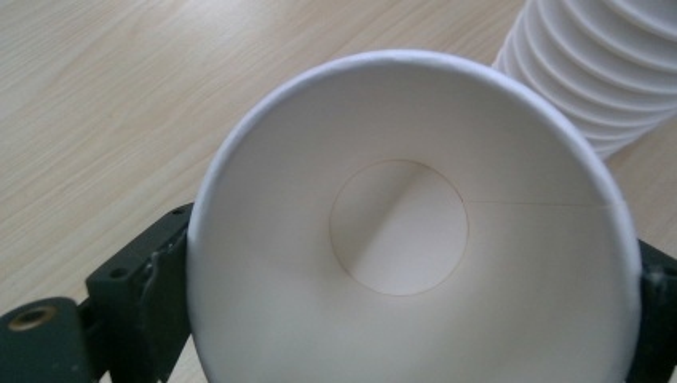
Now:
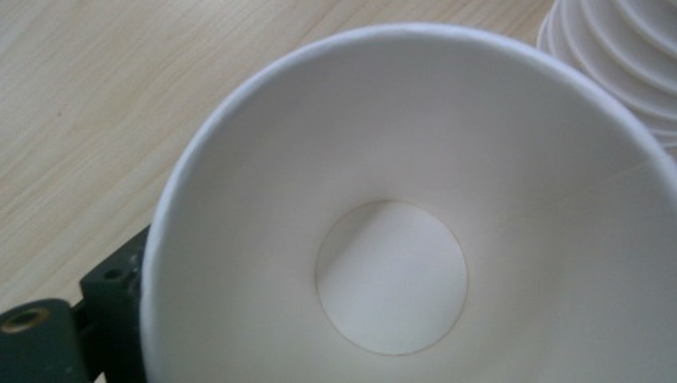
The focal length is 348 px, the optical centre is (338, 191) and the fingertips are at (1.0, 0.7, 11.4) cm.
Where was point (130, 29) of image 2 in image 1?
[173, 55]
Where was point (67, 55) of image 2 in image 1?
[120, 71]
